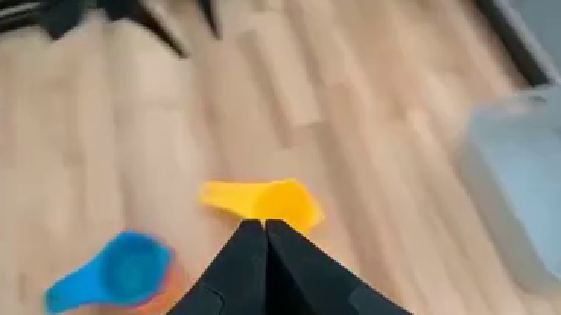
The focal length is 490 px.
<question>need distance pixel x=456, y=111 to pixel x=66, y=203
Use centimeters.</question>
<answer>50.3 centimeters.</answer>
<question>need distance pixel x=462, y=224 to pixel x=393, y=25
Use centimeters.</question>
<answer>29.7 centimeters.</answer>
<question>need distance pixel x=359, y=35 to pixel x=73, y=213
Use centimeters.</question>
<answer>45.3 centimeters.</answer>
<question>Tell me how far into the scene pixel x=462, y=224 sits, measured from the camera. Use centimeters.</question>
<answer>57.5 centimeters.</answer>
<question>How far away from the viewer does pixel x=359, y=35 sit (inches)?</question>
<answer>27.7 inches.</answer>
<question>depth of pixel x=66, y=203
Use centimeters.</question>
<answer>59.9 centimeters.</answer>
